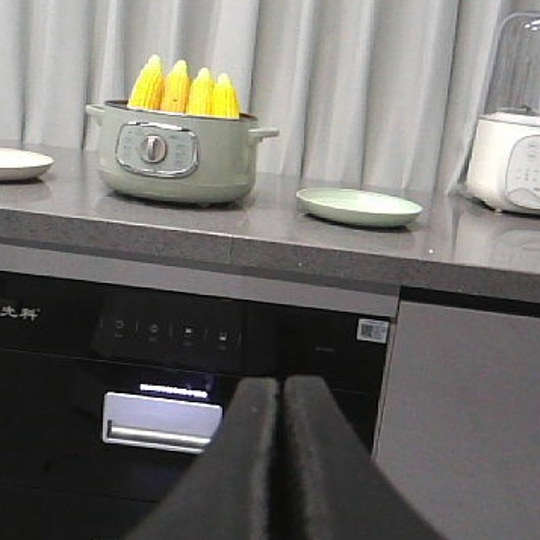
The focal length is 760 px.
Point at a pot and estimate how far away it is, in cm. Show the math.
Position in the image: (165, 156)
Edges: (99, 145), (254, 162)
Size in the image = sqrt((254 - 99)^2 + (162 - 145)^2) = 156 px
Actual size: about 22.9 cm
Distance from the camera = focal length * actual size / size in the image = 760 * 22.9 / 156 = 111.6 cm
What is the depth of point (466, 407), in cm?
102.0
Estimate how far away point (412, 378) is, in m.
1.016
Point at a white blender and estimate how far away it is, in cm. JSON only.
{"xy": [531, 159], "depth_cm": 134.7}
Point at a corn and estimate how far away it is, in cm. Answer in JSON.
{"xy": [201, 88], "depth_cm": 123.9}
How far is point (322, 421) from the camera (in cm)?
10.1
